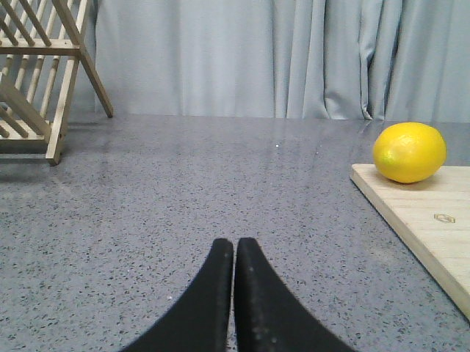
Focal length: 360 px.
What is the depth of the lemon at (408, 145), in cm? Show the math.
Actual size ≈ 6.3 cm
Edge pixels: (406, 123), (412, 182)
Size in the image = √((412 - 406)² + (182 - 123)²) = 59 px
Depth = focal length × actual size / size in the image = 360 × 6.3 / 59 = 38.4 cm
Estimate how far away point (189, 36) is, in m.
0.726
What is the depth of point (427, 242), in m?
0.284
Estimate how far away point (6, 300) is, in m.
0.238
